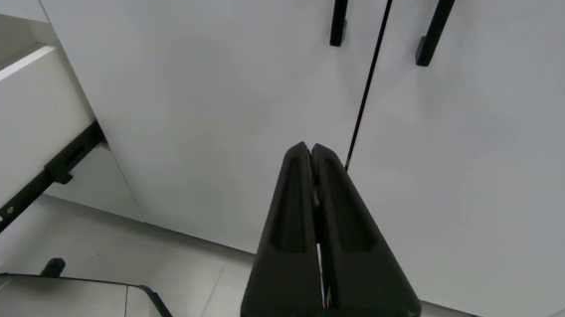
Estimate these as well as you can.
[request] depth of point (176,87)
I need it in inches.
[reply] 16.2 in.
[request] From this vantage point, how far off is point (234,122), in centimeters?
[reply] 42.6 cm.
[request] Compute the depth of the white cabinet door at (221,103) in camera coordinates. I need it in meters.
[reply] 0.410 m.
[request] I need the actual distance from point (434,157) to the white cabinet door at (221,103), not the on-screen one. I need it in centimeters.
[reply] 26.9 cm.
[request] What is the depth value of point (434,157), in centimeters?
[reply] 38.2 cm.
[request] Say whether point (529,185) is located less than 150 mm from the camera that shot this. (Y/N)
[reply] N.
